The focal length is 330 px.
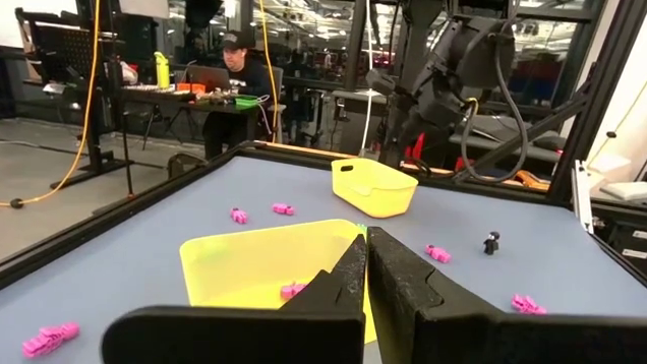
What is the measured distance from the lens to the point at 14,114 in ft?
11.991

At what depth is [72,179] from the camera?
2.570m

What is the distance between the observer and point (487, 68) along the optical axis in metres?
0.389

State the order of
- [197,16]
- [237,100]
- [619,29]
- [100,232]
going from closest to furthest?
[100,232] → [619,29] → [237,100] → [197,16]

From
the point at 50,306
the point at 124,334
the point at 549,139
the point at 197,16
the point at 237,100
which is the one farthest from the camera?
the point at 197,16

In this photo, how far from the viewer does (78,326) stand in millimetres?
284

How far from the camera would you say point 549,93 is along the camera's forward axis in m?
3.017

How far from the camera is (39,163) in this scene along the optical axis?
280.8 centimetres

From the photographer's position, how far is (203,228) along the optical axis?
0.464 m

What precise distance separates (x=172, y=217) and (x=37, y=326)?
216 millimetres

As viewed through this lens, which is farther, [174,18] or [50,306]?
[174,18]

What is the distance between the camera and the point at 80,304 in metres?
0.308

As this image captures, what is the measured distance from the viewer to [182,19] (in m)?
3.371

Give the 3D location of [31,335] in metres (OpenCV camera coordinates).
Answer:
(-0.243, 0.127, 0.273)

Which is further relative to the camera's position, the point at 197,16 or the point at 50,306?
the point at 197,16

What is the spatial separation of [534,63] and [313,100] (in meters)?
2.190

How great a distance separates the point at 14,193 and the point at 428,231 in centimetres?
287.8

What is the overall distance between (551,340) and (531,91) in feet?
12.096

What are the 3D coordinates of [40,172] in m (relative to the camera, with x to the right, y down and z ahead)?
(-2.272, -0.077, 2.634)

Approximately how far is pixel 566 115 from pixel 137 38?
361.8 cm

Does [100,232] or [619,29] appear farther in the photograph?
[619,29]

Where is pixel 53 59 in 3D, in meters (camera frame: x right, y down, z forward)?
(-1.662, -0.754, 2.028)

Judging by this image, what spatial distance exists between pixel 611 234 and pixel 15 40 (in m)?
4.831
